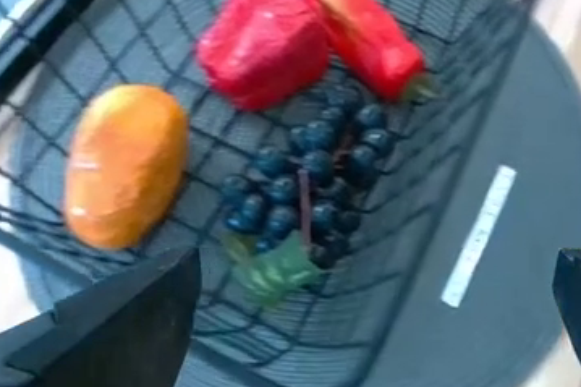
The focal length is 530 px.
[request] Sideways move to line up with the orange fruit, please.
[1] right: 5 inches [2] left: 5 inches
[reply] 2
[request] left or right to line up w/ the red pepper?
[1] left [2] right
[reply] 1
[request] In a straight line, how far is the red chili from the fingertips?
[1] 18 inches [2] 62 inches [3] 33 inches [4] 10 inches
[reply] 4
[request] How far is the orange fruit in front of your fingers, counting only the direction they point?
[1] 6 inches [2] 9 inches [3] 4 inches
[reply] 1
